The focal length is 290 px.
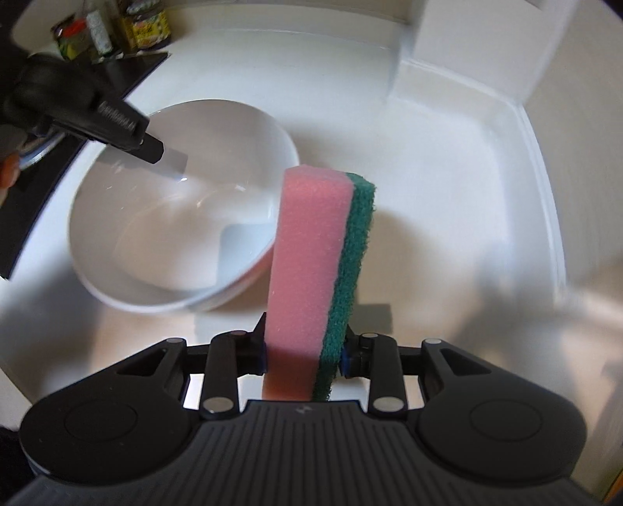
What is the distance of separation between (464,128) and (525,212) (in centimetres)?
13.6

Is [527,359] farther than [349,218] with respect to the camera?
Yes

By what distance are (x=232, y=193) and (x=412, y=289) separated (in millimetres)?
184

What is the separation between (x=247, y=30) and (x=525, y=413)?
1.833 ft

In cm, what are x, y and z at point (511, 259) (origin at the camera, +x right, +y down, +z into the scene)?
(22.0, 0.7, 24.7)

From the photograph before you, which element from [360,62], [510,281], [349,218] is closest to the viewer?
[349,218]

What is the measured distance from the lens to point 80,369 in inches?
8.30

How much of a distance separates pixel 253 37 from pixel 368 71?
0.205m

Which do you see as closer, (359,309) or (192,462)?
(192,462)

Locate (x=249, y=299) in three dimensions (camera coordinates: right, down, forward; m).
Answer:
(-0.045, 0.040, 0.243)

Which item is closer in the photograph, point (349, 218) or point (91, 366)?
point (349, 218)

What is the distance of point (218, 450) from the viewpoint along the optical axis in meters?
0.043

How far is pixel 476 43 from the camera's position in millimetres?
205

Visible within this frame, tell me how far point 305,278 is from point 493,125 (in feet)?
1.141

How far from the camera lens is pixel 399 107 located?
0.330 meters

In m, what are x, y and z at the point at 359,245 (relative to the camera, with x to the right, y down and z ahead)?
(0.018, -0.002, 0.088)

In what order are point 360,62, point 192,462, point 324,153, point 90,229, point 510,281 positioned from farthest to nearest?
1. point 360,62
2. point 324,153
3. point 510,281
4. point 90,229
5. point 192,462

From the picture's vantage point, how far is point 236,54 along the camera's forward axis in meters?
0.398

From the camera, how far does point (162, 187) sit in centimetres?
24.1

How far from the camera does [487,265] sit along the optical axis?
10.12 inches

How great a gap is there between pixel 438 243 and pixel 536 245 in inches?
4.13

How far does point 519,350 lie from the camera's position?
0.716 ft

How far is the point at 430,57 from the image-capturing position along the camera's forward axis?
0.808 feet
